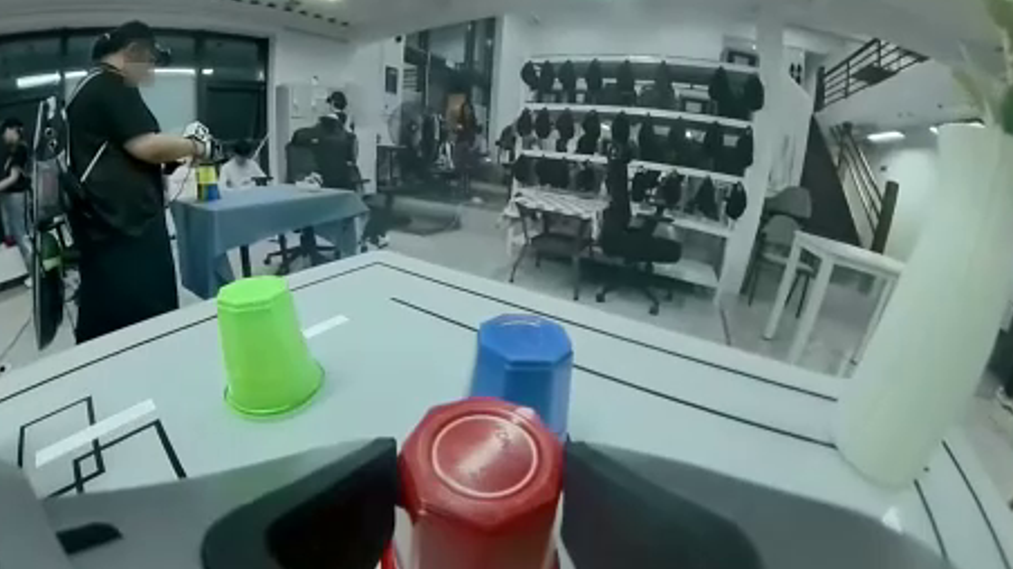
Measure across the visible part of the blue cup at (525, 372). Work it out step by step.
Physical span: about 4.5 cm
Edges: (475, 365), (570, 379)
Span in the image = sqrt((570 - 475)^2 + (379 - 365)^2) = 96 px
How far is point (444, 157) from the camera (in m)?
4.602
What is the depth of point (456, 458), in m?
0.086
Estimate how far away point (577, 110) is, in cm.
265.2
